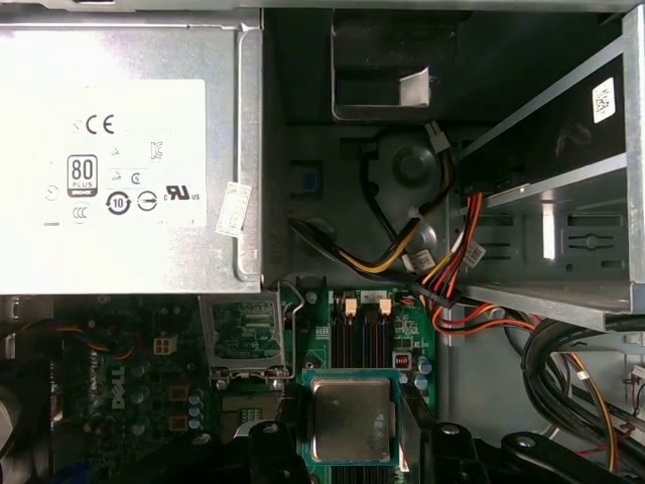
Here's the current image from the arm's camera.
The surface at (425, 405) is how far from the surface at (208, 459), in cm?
Around 7.4 cm.
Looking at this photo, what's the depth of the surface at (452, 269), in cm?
Around 21.6 cm.
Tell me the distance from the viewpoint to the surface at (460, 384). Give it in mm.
Around 270 mm.
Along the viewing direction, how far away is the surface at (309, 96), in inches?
Around 8.0 in.
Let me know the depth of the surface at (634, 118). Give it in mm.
Around 112 mm.
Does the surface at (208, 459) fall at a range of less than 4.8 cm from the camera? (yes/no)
No.
